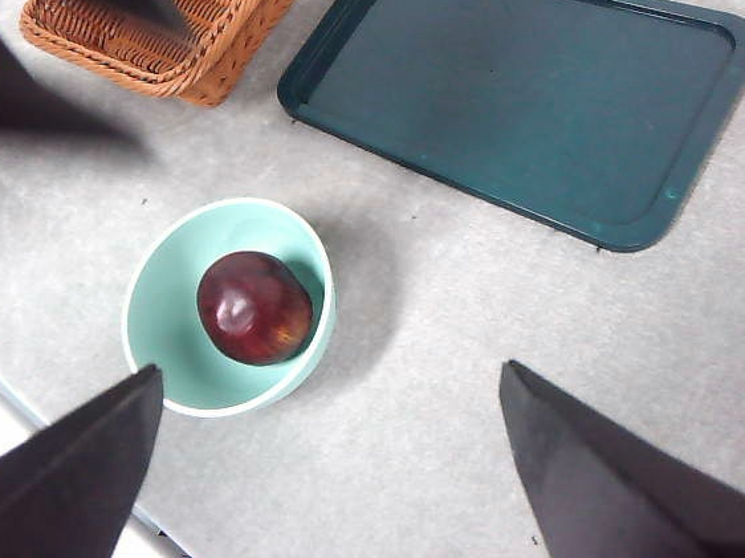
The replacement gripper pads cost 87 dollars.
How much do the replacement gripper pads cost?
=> The replacement gripper pads cost 87 dollars.
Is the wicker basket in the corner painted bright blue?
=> No, the wicker basket is orange-brown.
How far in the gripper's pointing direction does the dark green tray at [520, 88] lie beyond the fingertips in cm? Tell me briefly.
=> About 27.8 centimetres.
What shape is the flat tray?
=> Rectangular with rounded corners
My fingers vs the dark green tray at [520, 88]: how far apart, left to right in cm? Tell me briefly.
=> For the dark green tray at [520, 88]: 11.7 centimetres to the right.
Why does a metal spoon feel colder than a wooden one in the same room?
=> Metal conducts heat away from your hand faster than wood does.
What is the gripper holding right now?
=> Nothing
